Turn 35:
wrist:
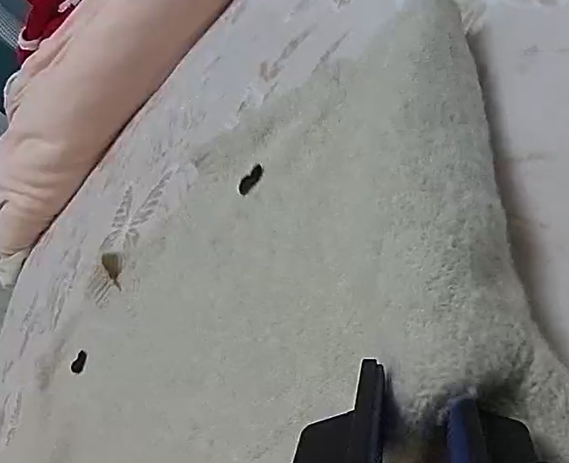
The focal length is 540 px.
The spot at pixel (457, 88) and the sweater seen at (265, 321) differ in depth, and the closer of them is the spot at pixel (457, 88).
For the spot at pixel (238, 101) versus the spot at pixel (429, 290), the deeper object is the spot at pixel (238, 101).
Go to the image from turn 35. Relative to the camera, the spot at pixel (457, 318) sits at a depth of 5 inches.
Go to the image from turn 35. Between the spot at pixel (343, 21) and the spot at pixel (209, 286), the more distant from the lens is the spot at pixel (343, 21).
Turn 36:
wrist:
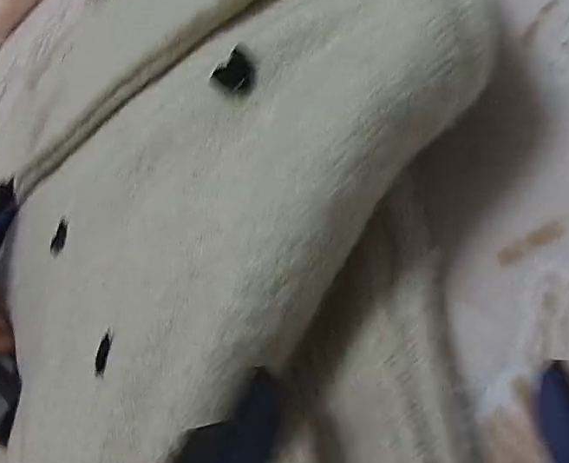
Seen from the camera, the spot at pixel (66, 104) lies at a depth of 15 inches.
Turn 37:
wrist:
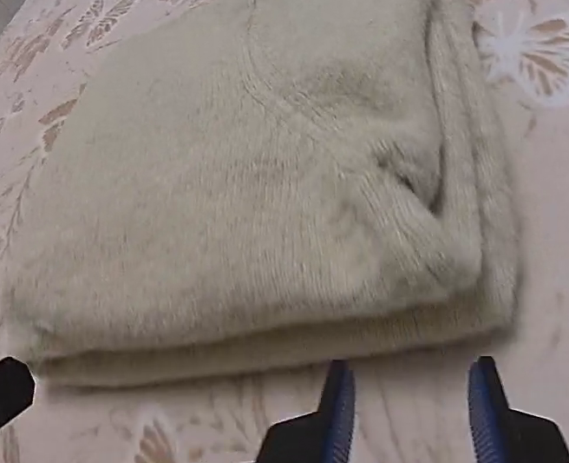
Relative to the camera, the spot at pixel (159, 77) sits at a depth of 12 inches.
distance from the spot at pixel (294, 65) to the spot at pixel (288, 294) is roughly 4 inches
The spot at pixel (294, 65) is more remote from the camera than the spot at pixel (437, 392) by 2 inches.
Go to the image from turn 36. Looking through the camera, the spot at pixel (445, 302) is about 5 inches away.
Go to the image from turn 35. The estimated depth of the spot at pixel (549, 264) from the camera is 5 inches.
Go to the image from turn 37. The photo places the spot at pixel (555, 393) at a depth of 7 inches.
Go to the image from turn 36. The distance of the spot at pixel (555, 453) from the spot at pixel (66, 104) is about 16 inches.
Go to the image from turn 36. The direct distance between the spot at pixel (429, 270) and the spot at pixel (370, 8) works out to 4 inches.
